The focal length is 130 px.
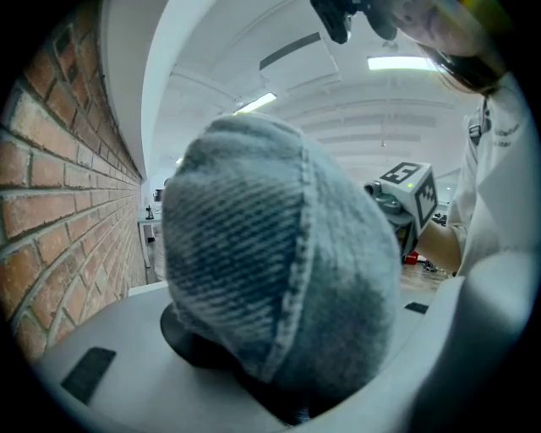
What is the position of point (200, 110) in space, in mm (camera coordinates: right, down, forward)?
(-1513, -2288, 2171)

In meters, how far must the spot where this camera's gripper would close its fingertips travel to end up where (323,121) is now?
4.48

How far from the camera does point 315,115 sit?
2.81 metres

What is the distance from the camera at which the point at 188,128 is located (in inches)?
93.12

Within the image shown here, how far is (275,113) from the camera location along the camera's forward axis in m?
2.88

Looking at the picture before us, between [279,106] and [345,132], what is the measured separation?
236.5cm

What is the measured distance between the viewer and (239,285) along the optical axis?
0.169 feet

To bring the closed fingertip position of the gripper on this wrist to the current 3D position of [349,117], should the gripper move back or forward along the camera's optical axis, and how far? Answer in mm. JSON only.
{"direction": "forward", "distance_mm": 2635}

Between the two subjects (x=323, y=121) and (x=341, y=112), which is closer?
(x=341, y=112)

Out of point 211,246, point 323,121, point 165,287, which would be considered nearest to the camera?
point 211,246

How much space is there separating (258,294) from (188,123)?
11.873 ft

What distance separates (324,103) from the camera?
2264 millimetres

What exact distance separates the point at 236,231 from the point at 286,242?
0.075ft

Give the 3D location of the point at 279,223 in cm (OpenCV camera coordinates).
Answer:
(0.5, 0.5, 5.6)

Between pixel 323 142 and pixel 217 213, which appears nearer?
pixel 217 213

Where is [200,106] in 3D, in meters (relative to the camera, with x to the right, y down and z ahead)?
(-1.456, -2.273, 2.056)

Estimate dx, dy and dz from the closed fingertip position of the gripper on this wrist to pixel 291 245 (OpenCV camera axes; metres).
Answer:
(0.002, -0.039, -0.054)

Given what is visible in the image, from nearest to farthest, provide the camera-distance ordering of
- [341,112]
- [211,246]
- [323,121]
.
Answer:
[211,246] < [341,112] < [323,121]

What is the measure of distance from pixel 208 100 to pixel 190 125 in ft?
2.74

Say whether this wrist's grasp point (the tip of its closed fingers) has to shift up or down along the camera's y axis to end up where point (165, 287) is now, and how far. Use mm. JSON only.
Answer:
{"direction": "down", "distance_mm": 279}

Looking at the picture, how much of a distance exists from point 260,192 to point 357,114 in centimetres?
437.3

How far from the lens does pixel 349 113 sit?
2.58 meters

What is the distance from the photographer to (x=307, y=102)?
7.713 feet

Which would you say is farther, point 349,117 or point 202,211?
point 349,117

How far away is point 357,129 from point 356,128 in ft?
0.23

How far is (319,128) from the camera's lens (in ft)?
11.16

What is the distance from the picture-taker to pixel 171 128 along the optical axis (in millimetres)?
2093
